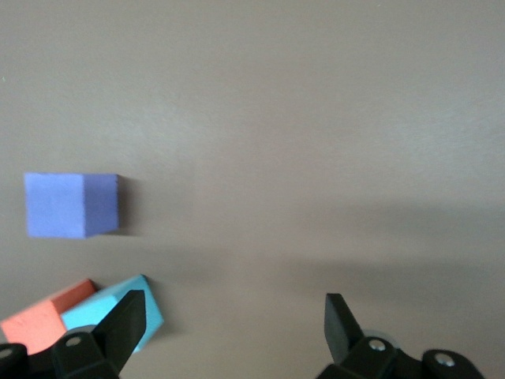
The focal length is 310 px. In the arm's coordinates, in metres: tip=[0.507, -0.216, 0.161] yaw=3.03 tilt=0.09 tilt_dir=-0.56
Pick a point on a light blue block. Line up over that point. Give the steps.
Light blue block: at (90, 312)
Going straight down, the gripper lands at: (258, 242)
Error right in the image ≈ -0.160 m
Error up in the image ≈ -0.056 m
Image right, in the arm's axes = (cos(yaw), sin(yaw)) = (cos(3.03), sin(3.03)) = (-0.994, 0.111)
Image up, in the arm's axes = (-sin(yaw), cos(yaw)) = (-0.111, -0.994)
Move = error right × image right + error up × image up = -0.160 × (-0.994, 0.111) + (-0.056) × (-0.111, -0.994) = (0.165, 0.038) m
Target = tip + move = (0.507, -0.216) + (0.165, 0.038) = (0.672, -0.178) m
Distance to move = √(0.165² + 0.038²) = 0.169 m
Lined up to begin with (within 0.02 m)? 0.169 ≥ 0.02, so no
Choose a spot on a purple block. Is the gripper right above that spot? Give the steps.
Purple block: at (69, 205)
Going straight down, the gripper lands at: (258, 242)
Error right in the image ≈ -0.174 m
Error up in the image ≈ 0.047 m
Image right, in the arm's axes = (cos(yaw), sin(yaw)) = (cos(3.03), sin(3.03)) = (-0.994, 0.111)
Image up, in the arm's axes = (-sin(yaw), cos(yaw)) = (-0.111, -0.994)
Move = error right × image right + error up × image up = -0.174 × (-0.994, 0.111) + 0.047 × (-0.111, -0.994) = (0.168, -0.066) m
Target = tip + move = (0.507, -0.216) + (0.168, -0.066) = (0.675, -0.282) m
Distance to move = √(0.168² + (-0.066)²) = 0.180 m
Lined up (within 0.02 m)? 0.180 ≥ 0.02, so no
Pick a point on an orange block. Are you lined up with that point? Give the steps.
Orange block: at (37, 327)
Going straight down, the gripper lands at: (258, 242)
Error right in the image ≈ -0.218 m
Error up in the image ≈ -0.074 m
Image right, in the arm's axes = (cos(yaw), sin(yaw)) = (cos(3.03), sin(3.03)) = (-0.994, 0.111)
Image up, in the arm's axes = (-sin(yaw), cos(yaw)) = (-0.111, -0.994)
Move = error right × image right + error up × image up = -0.218 × (-0.994, 0.111) + (-0.074) × (-0.111, -0.994) = (0.225, 0.049) m
Target = tip + move = (0.507, -0.216) + (0.225, 0.049) = (0.732, -0.167) m
Distance to move = √(0.225² + 0.049²) = 0.230 m
Lined up (within 0.02 m)? 0.230 ≥ 0.02, so no
